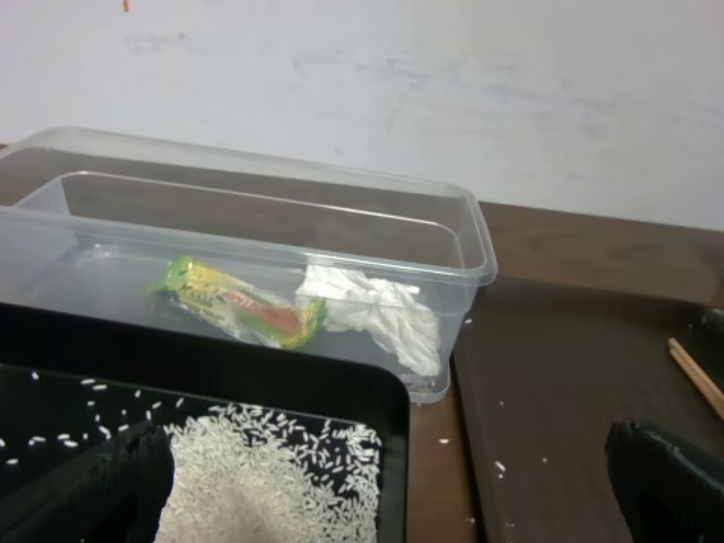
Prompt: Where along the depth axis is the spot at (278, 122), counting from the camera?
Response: Roughly 57.4 centimetres

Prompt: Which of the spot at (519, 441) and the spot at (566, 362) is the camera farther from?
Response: The spot at (566, 362)

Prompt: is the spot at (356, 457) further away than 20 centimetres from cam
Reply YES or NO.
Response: YES

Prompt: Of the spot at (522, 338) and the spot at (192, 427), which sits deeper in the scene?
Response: The spot at (522, 338)

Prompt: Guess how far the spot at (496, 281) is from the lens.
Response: Roughly 45.6 centimetres

